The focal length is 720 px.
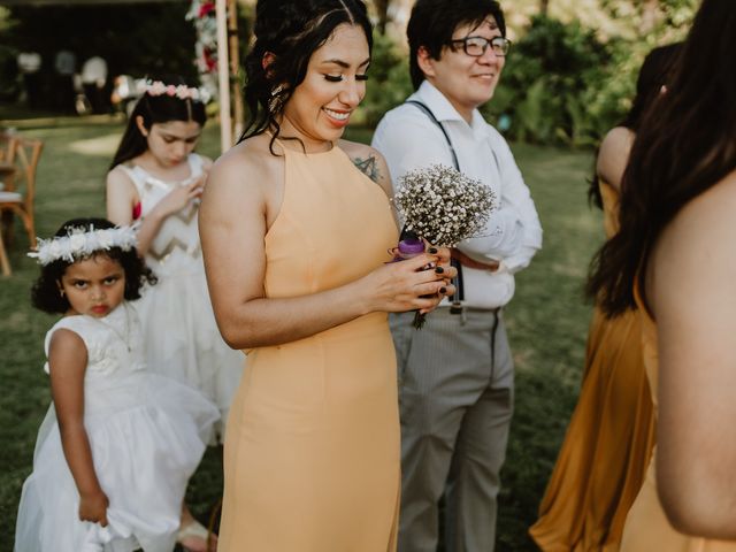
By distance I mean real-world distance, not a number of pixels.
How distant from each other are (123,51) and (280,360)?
25.3 m

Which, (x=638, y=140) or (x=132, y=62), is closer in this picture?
(x=638, y=140)

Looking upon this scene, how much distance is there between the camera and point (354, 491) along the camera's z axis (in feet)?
6.97

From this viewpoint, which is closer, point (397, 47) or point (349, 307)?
point (349, 307)

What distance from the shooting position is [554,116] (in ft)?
58.3

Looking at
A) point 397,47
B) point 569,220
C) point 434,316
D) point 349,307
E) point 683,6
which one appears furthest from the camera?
point 397,47

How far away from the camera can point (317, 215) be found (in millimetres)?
1950

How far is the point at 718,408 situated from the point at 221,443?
12.4 ft

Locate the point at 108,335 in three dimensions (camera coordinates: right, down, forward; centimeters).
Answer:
(-104, 24, 289)

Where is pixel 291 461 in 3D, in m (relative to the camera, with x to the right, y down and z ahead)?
(-0.21, 0.52, 2.01)

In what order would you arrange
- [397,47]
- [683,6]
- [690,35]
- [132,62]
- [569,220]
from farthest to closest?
[132,62] → [397,47] → [683,6] → [569,220] → [690,35]

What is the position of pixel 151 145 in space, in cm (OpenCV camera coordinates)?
(-115, -69, 383)

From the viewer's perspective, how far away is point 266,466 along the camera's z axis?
2016 mm

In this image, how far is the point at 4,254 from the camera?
7777 millimetres

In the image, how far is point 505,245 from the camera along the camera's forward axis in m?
2.71

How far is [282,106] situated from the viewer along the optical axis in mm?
2035

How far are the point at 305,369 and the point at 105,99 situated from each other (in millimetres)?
25169

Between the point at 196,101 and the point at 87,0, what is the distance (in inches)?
733

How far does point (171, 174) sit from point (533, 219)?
6.63ft

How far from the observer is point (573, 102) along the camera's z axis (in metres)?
17.5

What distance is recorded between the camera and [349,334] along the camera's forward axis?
209 centimetres

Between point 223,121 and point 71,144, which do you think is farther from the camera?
point 71,144

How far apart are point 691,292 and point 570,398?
175 inches
